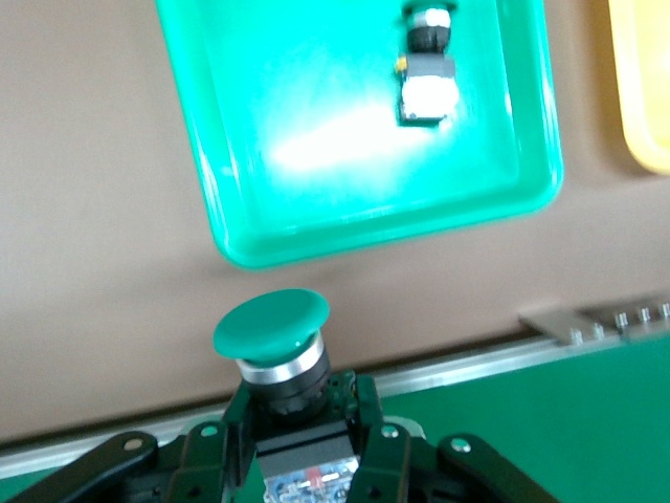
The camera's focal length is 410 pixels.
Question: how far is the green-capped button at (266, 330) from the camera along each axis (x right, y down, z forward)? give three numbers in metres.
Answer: (-0.023, 0.025, 0.131)

